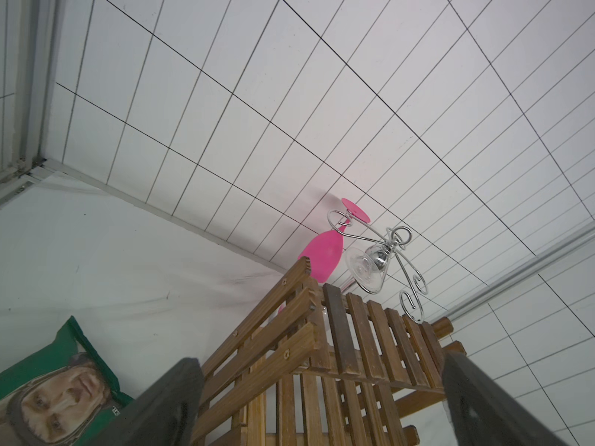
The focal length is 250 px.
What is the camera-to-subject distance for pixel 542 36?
0.40m

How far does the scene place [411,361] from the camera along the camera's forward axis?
32.0cm

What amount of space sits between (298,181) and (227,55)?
0.812ft

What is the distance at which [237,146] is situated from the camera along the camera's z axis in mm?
490

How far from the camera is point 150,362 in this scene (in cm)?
39.0

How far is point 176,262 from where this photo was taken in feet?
1.73

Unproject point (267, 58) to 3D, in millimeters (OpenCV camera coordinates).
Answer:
(-46, -248, 403)

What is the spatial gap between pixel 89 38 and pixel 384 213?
61.6 centimetres

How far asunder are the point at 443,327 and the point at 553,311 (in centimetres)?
48.1

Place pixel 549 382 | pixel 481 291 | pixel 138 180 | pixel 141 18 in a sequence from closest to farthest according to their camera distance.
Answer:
pixel 141 18, pixel 138 180, pixel 549 382, pixel 481 291

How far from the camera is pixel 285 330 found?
0.25 meters

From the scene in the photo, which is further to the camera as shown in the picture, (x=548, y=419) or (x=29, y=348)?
(x=548, y=419)

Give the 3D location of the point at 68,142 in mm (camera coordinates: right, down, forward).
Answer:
(-425, -141, 483)

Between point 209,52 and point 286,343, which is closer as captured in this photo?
point 286,343

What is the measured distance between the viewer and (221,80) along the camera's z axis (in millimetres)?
420

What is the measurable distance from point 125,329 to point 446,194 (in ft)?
2.22

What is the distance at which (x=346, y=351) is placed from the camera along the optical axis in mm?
259
